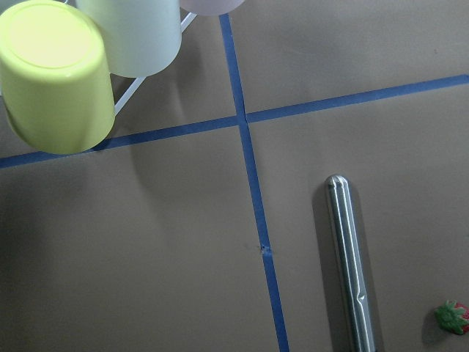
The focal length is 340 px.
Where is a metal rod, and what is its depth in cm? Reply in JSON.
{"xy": [341, 207], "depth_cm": 32.7}
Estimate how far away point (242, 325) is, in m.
0.34
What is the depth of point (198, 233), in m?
0.34
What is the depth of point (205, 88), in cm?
34.0
